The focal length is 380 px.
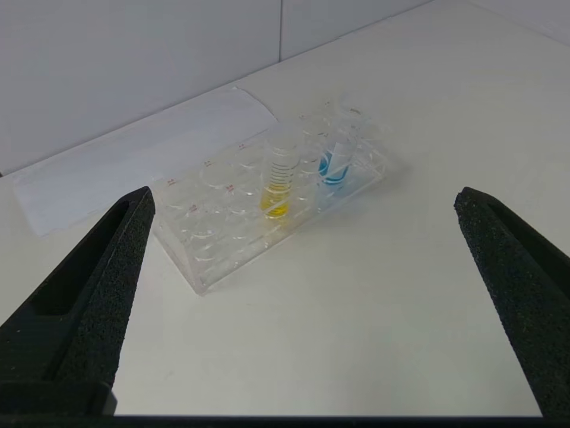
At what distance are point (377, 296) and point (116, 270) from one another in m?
0.295

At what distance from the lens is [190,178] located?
16.56 inches

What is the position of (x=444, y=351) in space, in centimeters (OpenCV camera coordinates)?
(13.2, 11.4, 32.2)

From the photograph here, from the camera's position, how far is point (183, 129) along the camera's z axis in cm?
47.2

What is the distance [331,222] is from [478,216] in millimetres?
292

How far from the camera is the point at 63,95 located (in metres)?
0.407

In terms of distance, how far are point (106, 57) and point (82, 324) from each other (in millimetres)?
422

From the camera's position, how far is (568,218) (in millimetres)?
419

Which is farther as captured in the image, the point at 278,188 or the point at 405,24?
the point at 405,24

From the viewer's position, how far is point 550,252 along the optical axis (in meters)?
0.089

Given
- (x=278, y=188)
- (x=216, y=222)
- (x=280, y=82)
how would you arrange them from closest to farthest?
(x=278, y=188)
(x=216, y=222)
(x=280, y=82)

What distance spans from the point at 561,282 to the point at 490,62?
25.34 inches

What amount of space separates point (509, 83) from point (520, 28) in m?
0.194

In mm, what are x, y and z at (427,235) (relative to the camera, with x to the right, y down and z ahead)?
(145, 22, 395)

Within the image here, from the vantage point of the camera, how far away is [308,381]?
0.302m

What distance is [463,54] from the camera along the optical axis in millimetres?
621

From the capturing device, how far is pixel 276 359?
31.1 centimetres

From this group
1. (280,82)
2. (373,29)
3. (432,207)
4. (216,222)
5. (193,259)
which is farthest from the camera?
(373,29)

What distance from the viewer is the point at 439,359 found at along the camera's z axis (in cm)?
31.8

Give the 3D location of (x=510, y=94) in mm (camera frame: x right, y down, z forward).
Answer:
(325, -172, 559)

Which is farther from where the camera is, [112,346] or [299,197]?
[299,197]

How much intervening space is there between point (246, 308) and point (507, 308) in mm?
266
